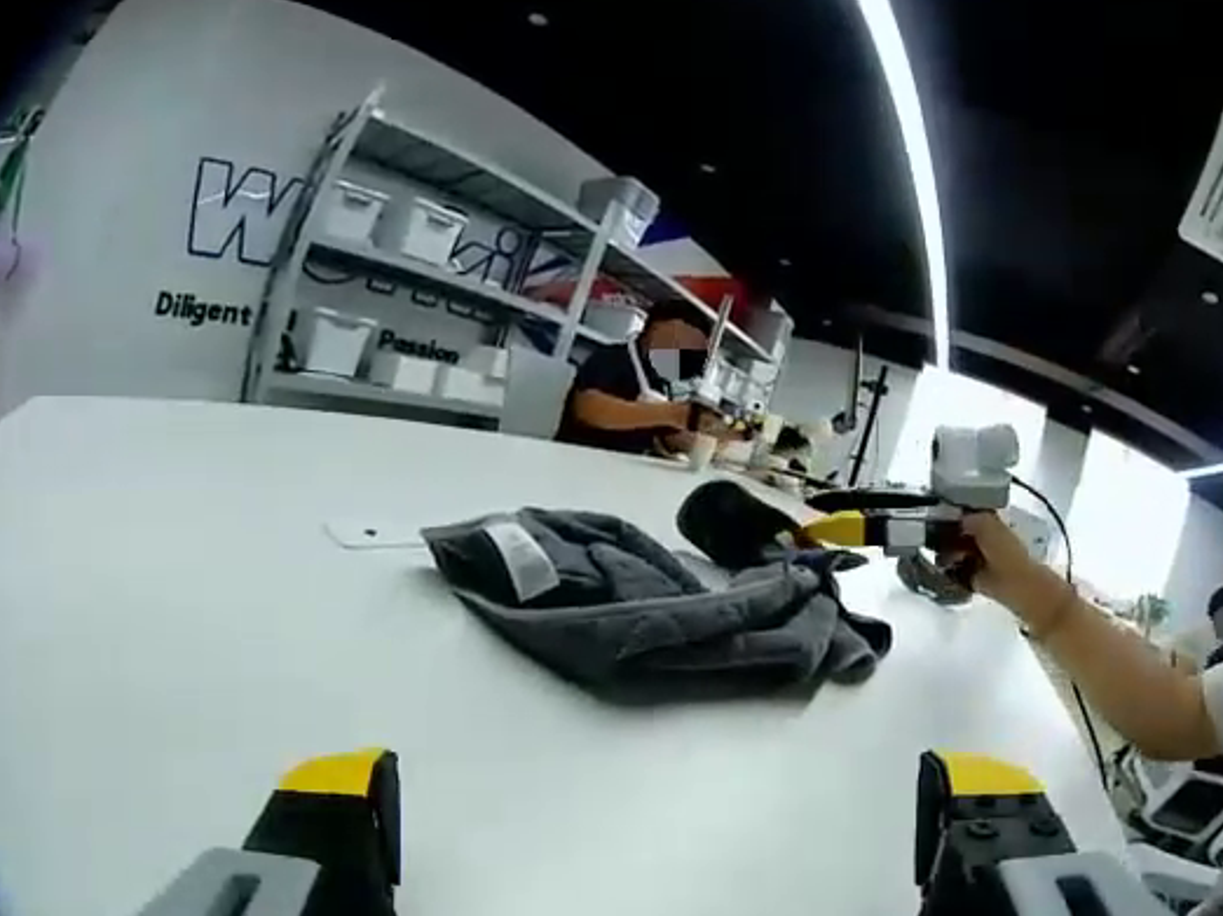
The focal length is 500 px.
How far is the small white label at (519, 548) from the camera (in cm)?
31.1
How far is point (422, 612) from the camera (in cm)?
25.4
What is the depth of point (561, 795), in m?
0.16
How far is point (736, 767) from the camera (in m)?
0.21
